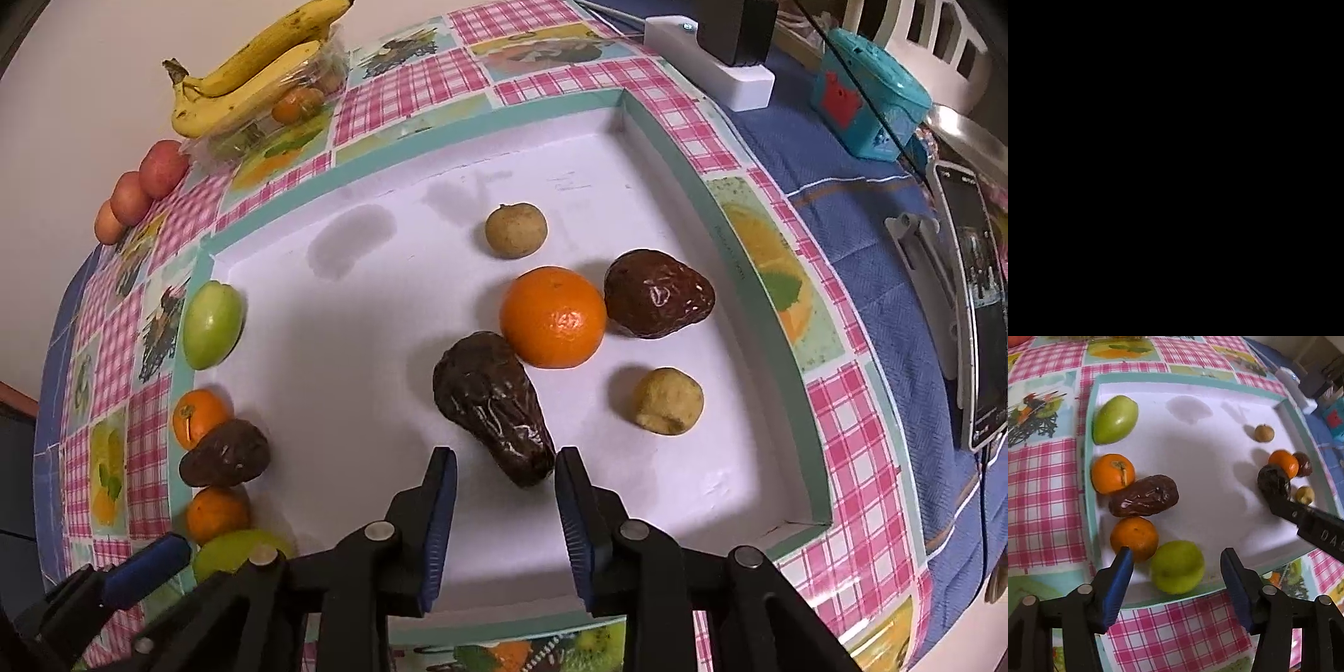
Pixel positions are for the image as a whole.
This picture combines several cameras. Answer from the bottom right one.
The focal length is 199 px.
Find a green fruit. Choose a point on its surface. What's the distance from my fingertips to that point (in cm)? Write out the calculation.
Where the fingertips would meet: pixel (1174, 550), depth ~ 13.1 cm
Green fruit: pixel (1177, 568), depth ~ 12.9 cm
Ahead = object depth - fingertip depth = 12.9 - 13.1 = -0.2 cm
Right of the fingertips ~ 0.2 cm
Down from the fingertips ~ 1.2 cm
Total distance = sqrt(ahead**2 + right**2 + down**2) = sqrt((-0.2)**2 + 0.2**2 + 1.2**2) = 1.2 cm
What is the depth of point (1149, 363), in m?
0.233
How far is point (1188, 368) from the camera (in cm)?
25.0
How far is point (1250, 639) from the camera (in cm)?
14.6
